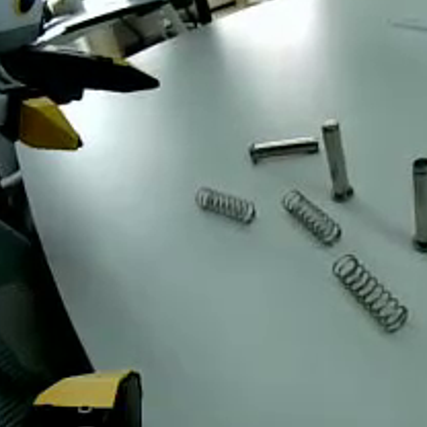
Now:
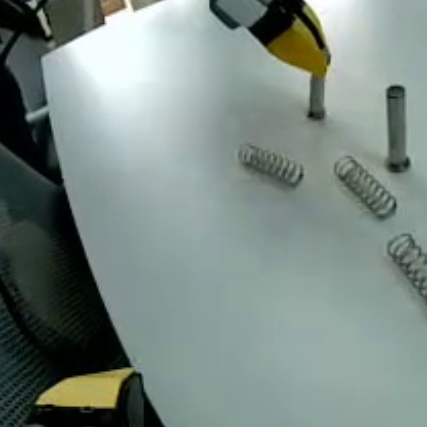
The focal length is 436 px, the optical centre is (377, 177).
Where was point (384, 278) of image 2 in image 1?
[333, 297]
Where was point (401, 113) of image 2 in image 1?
[339, 146]
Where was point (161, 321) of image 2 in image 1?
[132, 354]
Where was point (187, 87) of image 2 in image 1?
[148, 140]
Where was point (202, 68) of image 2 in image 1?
[161, 122]
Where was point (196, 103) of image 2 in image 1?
[156, 155]
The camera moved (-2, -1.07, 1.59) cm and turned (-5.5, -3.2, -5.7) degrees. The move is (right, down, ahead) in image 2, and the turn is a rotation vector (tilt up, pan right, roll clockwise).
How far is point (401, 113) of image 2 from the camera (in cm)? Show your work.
Same point in image 1: (339, 146)
Lens distortion: small
With the camera's turn undone = (339, 146) rotated by (5.5, 3.2, 5.7) degrees = (369, 101)
Disparity in x = 369 - 401 = -32 px
Pixels from centre = 369 - 377 = -8 px
Depth = (focal length · move right - pixels from centre · move ahead) / disparity = (436 · (-2) - (-8) · 1.59) / (-32) = (-872 - (-12.72)) / (-32) = -859.28 / (-32) = 26.9 cm
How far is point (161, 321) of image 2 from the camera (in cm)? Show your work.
Same point in image 1: (132, 354)
Lens distortion: too large to triangulate
Depth ≈ 20.4 cm
